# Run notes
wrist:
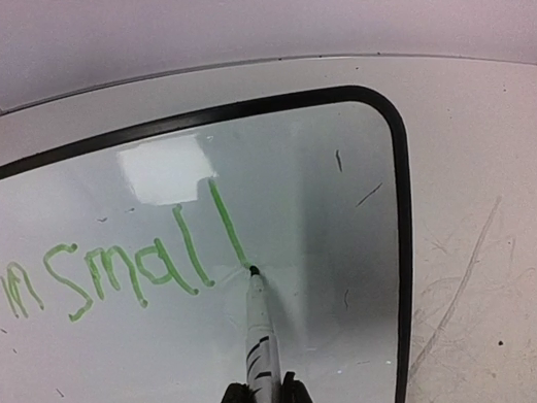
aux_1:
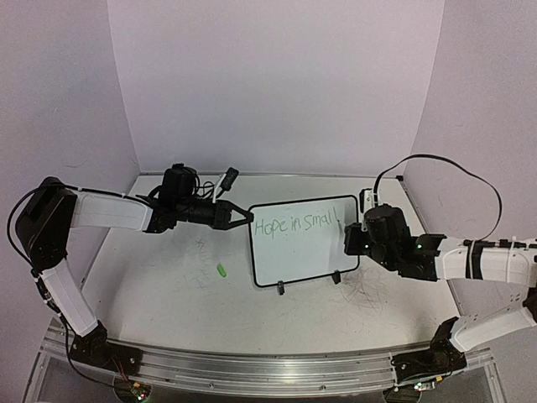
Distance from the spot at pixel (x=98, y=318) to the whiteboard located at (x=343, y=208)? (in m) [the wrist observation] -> ~0.117 m
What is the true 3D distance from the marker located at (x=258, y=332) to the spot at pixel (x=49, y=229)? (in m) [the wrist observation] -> Roughly 0.096 m in a straight line.
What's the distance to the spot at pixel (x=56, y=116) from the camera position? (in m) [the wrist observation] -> I'd estimate 0.544 m.
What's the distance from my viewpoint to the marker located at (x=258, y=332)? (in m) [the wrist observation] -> Maybe 0.109 m.
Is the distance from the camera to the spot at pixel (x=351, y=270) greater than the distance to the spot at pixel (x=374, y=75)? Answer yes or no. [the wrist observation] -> no
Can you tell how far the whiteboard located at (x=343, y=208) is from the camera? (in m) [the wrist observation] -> Looks like 0.128 m.
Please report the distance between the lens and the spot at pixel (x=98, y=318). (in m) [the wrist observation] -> About 0.142 m.
